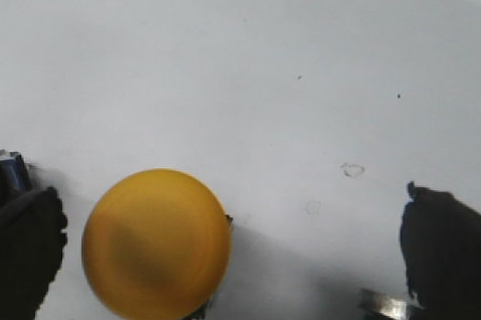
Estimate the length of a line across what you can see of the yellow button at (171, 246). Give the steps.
Actual size ≈ 3.8 cm
Opposite edges: (83, 246), (229, 246)
Size in the image = 229 - 83 = 146 px
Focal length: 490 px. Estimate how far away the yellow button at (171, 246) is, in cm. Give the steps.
Depth = focal length * actual size / size in the image = 490 * 3.8 / 146 = 12.8 cm
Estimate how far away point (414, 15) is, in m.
0.232
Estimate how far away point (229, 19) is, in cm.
23.3
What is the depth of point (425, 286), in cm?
9.6
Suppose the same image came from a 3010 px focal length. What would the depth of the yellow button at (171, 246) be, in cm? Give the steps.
Depth = focal length * actual size / size in the image = 3010 * 3.8 / 146 = 78.3 cm
